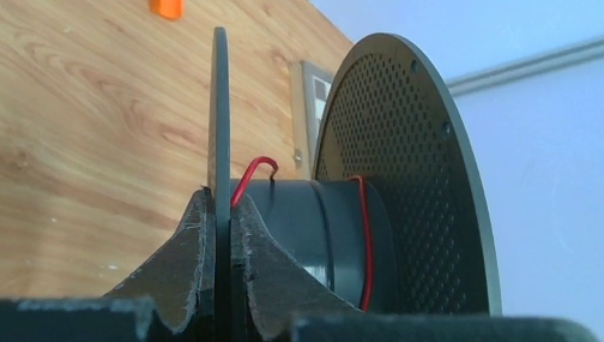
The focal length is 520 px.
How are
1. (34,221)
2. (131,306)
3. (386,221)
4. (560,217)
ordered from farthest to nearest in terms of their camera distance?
1. (560,217)
2. (34,221)
3. (386,221)
4. (131,306)

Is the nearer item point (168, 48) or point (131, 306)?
point (131, 306)

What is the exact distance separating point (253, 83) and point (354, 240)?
525 mm

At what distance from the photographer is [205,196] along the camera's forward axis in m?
0.138

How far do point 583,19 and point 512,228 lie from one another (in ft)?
1.178

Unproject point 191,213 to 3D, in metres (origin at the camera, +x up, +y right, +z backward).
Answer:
(-0.010, -0.027, -0.123)

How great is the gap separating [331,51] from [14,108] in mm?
580

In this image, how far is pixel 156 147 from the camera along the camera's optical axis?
512mm

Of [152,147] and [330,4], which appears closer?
[152,147]

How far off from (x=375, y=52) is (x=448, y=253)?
8.2cm

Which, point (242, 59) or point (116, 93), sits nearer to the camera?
point (116, 93)

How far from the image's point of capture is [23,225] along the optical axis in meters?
0.381

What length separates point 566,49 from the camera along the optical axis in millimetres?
957

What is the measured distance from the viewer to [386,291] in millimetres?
166

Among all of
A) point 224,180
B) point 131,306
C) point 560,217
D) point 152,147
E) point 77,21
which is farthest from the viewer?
point 560,217

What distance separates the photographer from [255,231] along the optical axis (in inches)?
4.45

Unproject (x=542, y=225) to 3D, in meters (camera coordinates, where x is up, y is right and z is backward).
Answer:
(-0.086, 0.386, -0.908)

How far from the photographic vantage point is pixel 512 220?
0.938 m

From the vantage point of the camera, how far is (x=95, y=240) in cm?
43.4

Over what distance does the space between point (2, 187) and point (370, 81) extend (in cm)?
31.3

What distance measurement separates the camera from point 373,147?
0.190 metres

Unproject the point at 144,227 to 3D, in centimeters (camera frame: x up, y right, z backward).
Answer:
(-5.4, -15.0, -48.1)

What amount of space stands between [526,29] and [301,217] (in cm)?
87.2
